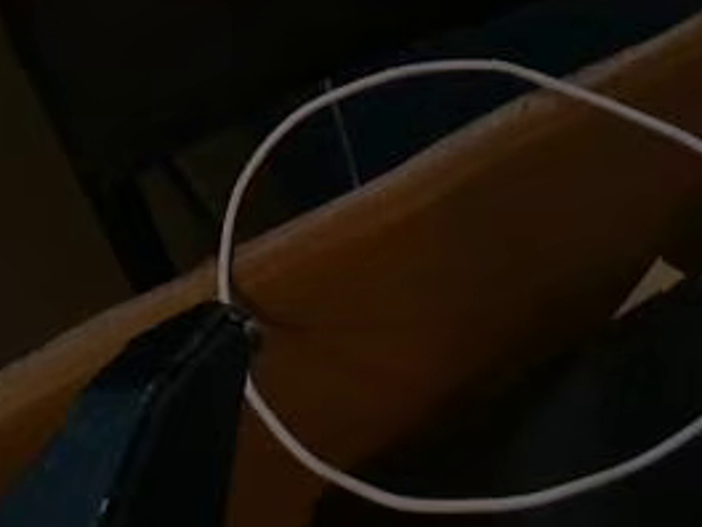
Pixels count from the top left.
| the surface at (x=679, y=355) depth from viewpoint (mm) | 347 |
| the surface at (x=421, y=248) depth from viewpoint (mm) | 366 |
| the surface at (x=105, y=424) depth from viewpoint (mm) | 85 |
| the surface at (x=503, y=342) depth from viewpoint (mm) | 417 |
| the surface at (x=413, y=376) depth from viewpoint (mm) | 416 |
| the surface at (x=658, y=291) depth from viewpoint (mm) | 413 |
